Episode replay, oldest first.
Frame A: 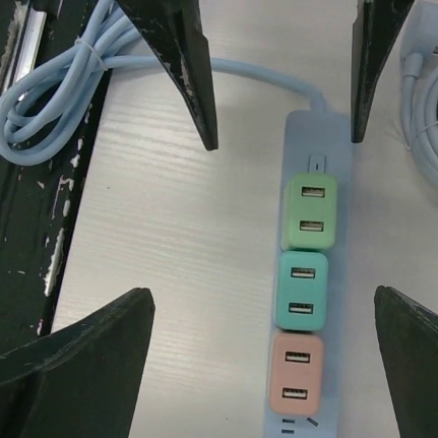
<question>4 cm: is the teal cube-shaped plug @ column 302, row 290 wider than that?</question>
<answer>no</answer>
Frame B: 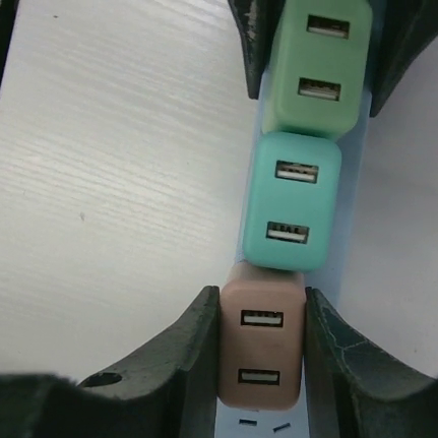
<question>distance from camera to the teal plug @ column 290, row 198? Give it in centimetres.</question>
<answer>About 12.9 cm from the camera.</answer>
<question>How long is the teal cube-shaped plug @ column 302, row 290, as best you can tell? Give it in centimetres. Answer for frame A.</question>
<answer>That's around 4.0 cm.</answer>
